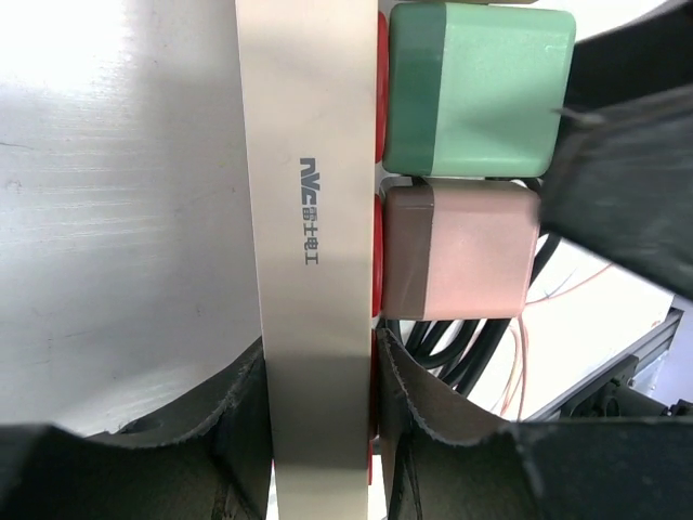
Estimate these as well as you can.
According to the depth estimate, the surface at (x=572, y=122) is 10.9 centimetres from the camera.
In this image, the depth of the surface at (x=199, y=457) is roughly 5.7 centimetres.
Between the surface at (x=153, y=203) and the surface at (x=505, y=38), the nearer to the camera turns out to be the surface at (x=505, y=38).
